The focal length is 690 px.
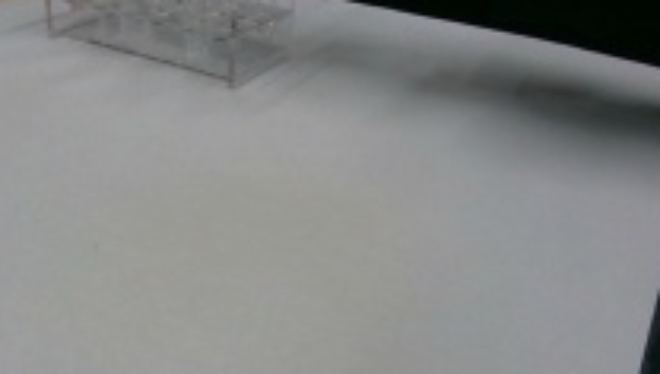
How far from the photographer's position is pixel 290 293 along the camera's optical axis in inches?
10.46

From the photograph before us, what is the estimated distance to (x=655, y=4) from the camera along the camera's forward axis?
0.41 m

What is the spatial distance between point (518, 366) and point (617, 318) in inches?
2.30

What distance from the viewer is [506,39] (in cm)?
60.0

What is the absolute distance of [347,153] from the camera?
1.247 ft

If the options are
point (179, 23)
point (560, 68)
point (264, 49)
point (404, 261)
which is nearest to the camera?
point (404, 261)

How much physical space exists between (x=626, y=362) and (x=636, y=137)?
0.23 metres

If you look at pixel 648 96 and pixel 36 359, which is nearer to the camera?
pixel 36 359

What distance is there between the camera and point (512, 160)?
1.307 ft

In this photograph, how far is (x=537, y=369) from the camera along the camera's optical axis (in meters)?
0.25

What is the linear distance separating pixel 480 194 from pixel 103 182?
187 millimetres

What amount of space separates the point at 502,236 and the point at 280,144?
0.13 metres

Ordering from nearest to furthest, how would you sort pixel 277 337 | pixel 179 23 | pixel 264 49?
1. pixel 277 337
2. pixel 179 23
3. pixel 264 49

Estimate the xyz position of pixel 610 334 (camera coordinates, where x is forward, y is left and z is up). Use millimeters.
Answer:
(273, -105, -57)

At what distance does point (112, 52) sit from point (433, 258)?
0.29m

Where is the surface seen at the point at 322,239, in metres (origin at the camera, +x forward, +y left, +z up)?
(0.302, 0.004, -0.023)

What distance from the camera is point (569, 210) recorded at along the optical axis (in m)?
0.36

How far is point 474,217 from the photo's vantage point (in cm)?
33.9

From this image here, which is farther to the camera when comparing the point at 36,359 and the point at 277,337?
the point at 277,337

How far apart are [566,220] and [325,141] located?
0.13 m

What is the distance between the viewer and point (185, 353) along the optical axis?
0.746 feet

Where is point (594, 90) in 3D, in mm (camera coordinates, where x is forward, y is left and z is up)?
(515, -182, 66)

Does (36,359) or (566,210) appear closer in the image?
(36,359)
